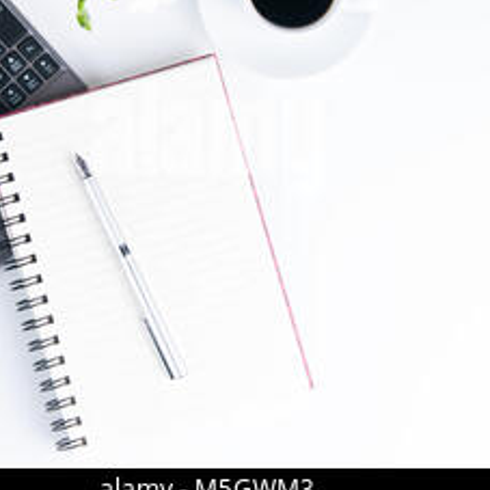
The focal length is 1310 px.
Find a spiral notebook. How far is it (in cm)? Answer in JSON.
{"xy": [169, 242], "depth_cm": 76.8}
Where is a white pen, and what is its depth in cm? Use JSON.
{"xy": [132, 275], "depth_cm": 75.9}
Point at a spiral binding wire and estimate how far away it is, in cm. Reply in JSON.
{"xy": [31, 301], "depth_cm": 76.3}
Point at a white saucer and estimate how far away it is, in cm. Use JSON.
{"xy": [260, 31], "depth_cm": 74.8}
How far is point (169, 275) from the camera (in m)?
0.767
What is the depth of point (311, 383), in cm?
77.8
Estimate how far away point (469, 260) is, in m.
0.796
